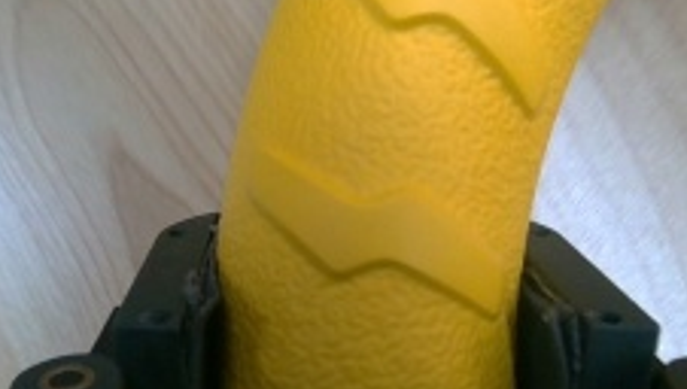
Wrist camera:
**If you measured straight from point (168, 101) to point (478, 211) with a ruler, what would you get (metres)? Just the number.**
0.091

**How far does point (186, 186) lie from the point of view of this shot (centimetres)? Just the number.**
14.1

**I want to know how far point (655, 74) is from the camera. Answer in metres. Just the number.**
0.136

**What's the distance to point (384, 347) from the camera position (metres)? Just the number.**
0.069

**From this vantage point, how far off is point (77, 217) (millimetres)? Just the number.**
142

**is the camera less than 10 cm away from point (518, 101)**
Yes

